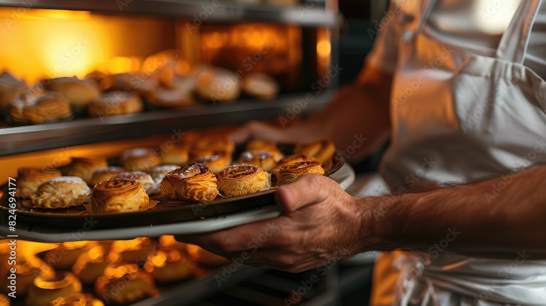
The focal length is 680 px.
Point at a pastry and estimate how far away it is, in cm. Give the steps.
Location: (39, 107)
Opposite edges: (11, 107), (70, 107)
Span in pixels = 70 - 11 = 59 px
True span ≈ 7.2 cm
Distance from the camera = focal length · true span / span in pixels = 680 · 7.2 / 59 = 83.0 cm
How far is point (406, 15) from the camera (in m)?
0.94
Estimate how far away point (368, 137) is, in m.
1.07
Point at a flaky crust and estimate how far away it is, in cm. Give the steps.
Location: (60, 193)
Opposite edges: (30, 198), (88, 188)
Span in pixels = √((88 - 30)² + (198 - 188)²) = 59 px
True span ≈ 5.8 cm
Distance from the camera = focal length · true span / span in pixels = 680 · 5.8 / 59 = 66.8 cm
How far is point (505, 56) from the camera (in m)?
0.78
